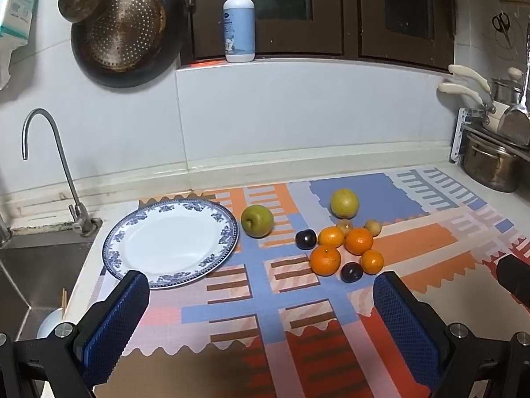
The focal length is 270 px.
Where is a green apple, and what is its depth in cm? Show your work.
Pixel: (258, 220)
Edge pixels: (240, 221), (274, 221)
Span in the image = 274 - 240 = 34 px
True span ≈ 5.0 cm
Depth = focal length * true span / span in the image = 270 * 5.0 / 34 = 39.7 cm
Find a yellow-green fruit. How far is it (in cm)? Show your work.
Pixel: (344, 204)
Edge pixels: (328, 204), (359, 204)
Span in the image = 359 - 328 = 31 px
True span ≈ 5.2 cm
Depth = focal length * true span / span in the image = 270 * 5.2 / 31 = 45.3 cm
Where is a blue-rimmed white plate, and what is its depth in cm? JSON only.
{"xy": [172, 240], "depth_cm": 40.5}
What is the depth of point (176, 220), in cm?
45.2
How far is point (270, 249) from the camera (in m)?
0.387
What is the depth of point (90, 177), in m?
0.505
